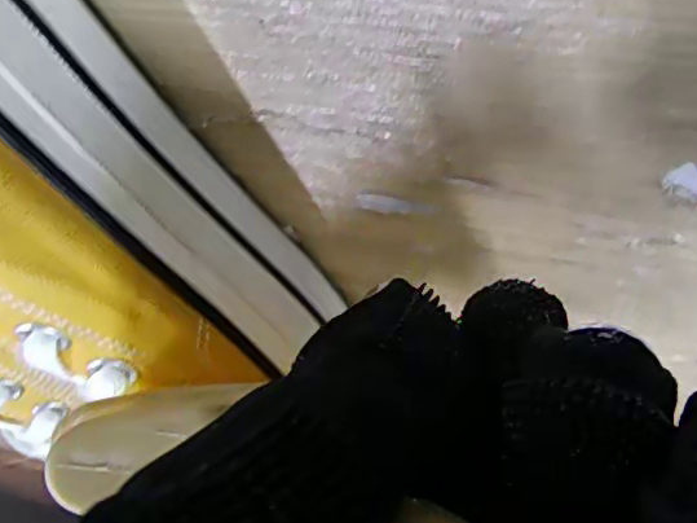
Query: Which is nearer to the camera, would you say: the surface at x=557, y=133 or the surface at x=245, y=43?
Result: The surface at x=557, y=133.
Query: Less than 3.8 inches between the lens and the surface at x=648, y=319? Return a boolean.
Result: False
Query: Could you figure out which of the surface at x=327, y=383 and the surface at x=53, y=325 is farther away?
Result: The surface at x=53, y=325.
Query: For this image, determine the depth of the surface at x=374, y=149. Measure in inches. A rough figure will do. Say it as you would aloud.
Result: Six inches.
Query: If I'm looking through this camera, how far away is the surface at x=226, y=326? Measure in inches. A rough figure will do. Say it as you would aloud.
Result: Seven inches.
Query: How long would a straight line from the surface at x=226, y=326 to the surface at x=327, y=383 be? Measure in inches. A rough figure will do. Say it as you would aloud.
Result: Four inches.
